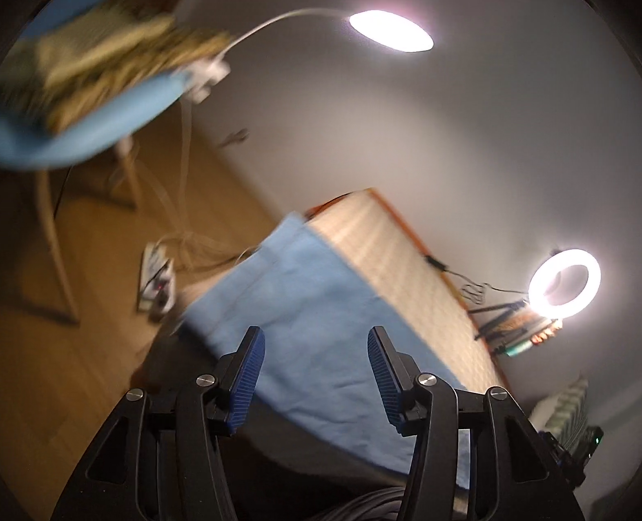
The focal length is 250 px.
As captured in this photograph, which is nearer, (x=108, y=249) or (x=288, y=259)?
(x=288, y=259)

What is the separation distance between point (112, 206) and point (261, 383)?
24.45 inches

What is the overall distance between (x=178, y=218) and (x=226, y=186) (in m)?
0.236

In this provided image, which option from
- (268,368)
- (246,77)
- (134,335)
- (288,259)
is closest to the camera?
(268,368)

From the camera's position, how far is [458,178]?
564 mm

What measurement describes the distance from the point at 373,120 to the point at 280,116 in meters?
0.296

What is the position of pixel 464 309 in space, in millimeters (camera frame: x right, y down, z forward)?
(418, 138, 635)

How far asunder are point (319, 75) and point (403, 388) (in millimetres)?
770

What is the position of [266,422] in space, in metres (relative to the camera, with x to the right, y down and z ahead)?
(-0.050, 0.150, 0.193)

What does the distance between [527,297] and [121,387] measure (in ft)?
3.333

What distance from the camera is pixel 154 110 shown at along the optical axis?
223 mm

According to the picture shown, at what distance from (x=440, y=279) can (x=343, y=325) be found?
1.408 feet

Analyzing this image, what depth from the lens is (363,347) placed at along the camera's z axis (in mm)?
282

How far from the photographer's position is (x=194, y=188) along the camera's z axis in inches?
27.06

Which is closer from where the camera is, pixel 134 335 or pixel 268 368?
pixel 268 368

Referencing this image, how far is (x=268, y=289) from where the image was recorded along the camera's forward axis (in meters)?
0.243

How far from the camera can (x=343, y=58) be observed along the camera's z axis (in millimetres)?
525

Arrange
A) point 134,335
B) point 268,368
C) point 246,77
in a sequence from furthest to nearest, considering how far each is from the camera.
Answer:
point 246,77 > point 134,335 > point 268,368

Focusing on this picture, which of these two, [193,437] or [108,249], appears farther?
[108,249]

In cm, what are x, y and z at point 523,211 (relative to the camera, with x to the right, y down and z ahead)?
(54.9, -13.9, 50.5)

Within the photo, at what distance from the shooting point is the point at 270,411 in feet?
0.596

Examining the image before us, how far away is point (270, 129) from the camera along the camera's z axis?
72.6 cm

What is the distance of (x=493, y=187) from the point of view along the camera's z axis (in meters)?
0.524
